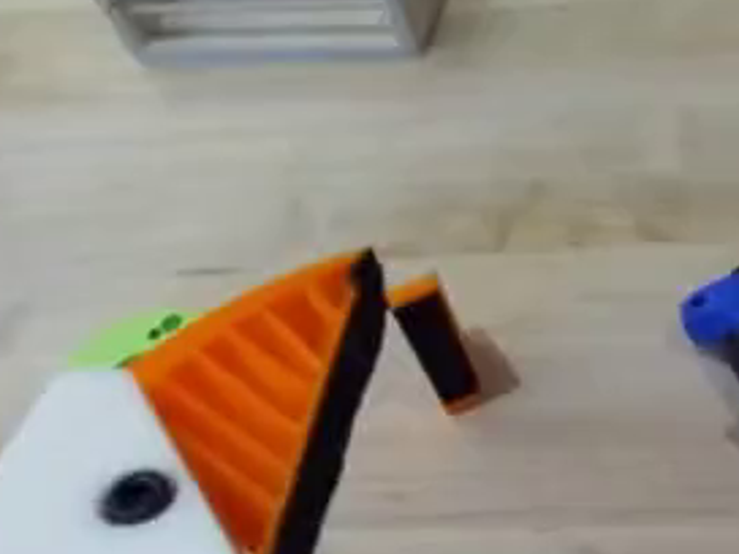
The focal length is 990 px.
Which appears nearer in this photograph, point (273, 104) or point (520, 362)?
point (520, 362)

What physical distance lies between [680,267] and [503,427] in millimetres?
109

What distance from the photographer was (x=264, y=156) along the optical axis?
56.3 cm

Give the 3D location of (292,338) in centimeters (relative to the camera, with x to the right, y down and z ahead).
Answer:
(-1.3, 1.1, 18.7)

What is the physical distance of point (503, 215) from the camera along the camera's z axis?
48.8 centimetres

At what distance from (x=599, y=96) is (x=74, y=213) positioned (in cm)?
28.9

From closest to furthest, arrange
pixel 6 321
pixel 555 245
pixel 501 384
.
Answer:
pixel 501 384, pixel 555 245, pixel 6 321

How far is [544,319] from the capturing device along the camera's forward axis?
0.45m

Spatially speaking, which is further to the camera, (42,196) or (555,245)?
(42,196)

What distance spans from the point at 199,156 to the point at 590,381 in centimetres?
26.8

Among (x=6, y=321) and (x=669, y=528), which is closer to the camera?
(x=669, y=528)

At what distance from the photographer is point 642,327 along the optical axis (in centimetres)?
42.7

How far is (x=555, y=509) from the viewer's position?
394mm

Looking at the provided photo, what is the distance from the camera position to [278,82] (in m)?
0.60

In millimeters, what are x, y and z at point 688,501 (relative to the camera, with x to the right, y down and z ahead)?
(124, 89, 378)

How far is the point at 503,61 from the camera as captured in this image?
0.55 meters

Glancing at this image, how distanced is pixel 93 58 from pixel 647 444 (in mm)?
436

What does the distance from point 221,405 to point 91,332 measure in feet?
1.19

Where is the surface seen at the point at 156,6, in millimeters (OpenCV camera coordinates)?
(-123, -160, 621)

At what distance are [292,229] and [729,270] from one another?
8.72 inches

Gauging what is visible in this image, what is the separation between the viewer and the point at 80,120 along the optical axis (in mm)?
626

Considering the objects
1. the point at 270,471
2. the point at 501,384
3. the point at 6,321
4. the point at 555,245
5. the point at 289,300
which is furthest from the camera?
the point at 6,321

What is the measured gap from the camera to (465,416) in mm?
431
